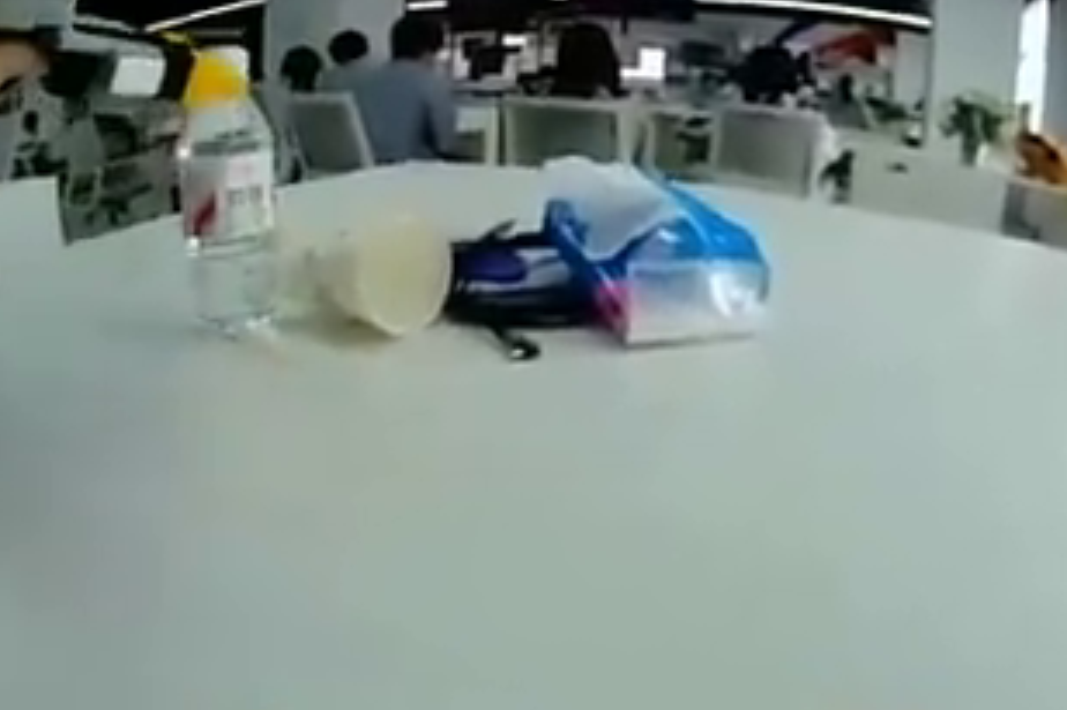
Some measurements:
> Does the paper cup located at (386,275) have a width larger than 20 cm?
No.
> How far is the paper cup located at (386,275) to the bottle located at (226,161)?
My estimate is 11.6 cm.
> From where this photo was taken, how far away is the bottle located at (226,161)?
Estimated at 37.2 cm.
